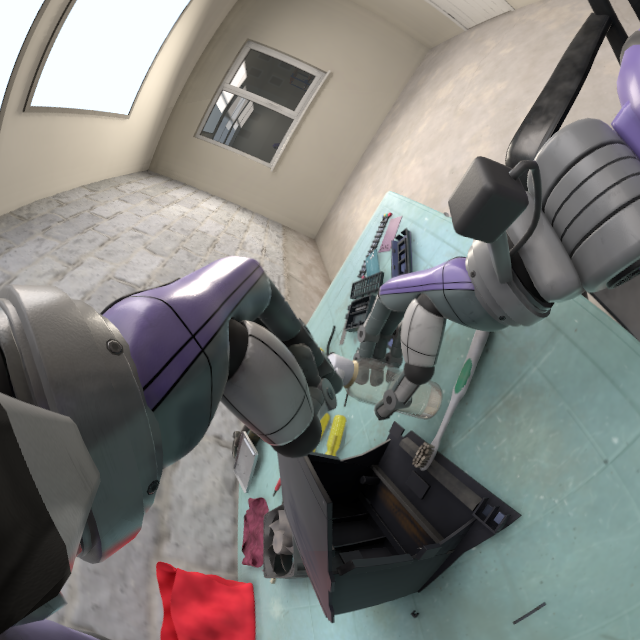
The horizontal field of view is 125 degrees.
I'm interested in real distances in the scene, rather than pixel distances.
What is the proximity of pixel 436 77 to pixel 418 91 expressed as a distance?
1.101 ft

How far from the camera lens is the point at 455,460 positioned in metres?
0.218

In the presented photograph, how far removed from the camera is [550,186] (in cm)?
9.7

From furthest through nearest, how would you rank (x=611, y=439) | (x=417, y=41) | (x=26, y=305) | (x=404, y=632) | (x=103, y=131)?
(x=417, y=41)
(x=103, y=131)
(x=404, y=632)
(x=611, y=439)
(x=26, y=305)

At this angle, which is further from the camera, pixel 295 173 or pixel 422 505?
pixel 295 173

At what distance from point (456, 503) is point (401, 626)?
0.144 m

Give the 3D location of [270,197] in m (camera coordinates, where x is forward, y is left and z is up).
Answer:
(3.683, 0.666, 1.649)

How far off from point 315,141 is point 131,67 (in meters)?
2.444

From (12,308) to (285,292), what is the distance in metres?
2.133

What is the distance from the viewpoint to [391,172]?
7.927ft

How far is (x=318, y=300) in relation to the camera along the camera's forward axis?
7.613 feet

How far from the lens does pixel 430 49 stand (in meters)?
2.625

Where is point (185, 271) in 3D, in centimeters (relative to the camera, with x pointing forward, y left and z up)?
(167.0, 83.2, 30.0)

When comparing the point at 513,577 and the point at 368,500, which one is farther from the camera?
the point at 368,500

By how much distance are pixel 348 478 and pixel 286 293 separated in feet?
6.241

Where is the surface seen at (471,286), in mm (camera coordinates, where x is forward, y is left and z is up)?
(152, -87, 19)

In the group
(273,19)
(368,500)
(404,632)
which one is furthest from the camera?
(273,19)

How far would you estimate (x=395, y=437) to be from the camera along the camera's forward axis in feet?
0.969

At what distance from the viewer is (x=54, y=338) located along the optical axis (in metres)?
0.033

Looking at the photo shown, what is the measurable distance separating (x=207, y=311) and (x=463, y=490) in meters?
0.232

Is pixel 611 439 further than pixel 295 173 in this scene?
No

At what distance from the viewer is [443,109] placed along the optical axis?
1.877 m

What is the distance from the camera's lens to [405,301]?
207 mm
